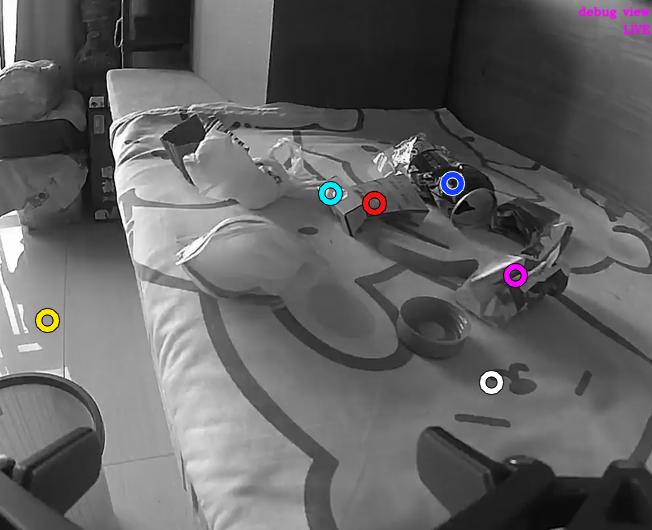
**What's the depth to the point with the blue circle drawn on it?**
461 millimetres

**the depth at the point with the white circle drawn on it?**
288 millimetres

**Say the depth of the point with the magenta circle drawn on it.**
320 millimetres

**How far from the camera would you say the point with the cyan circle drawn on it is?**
441 millimetres

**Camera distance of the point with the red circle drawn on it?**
443 millimetres

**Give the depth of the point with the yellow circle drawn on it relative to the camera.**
1076 millimetres

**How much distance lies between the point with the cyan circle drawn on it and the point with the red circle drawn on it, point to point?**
41 millimetres

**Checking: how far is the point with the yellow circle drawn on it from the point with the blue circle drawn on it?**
1044 millimetres

